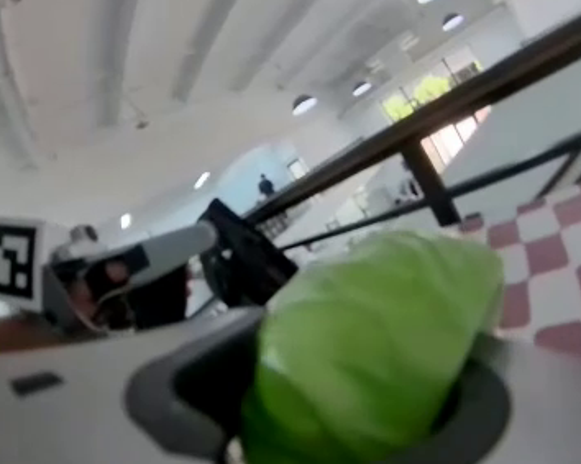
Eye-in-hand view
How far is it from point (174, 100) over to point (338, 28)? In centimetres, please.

379

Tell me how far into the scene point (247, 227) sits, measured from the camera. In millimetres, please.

961

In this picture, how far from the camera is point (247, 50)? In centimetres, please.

390

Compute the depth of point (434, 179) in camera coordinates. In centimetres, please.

56

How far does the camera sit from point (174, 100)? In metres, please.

4.26

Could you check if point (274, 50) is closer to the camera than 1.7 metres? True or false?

False

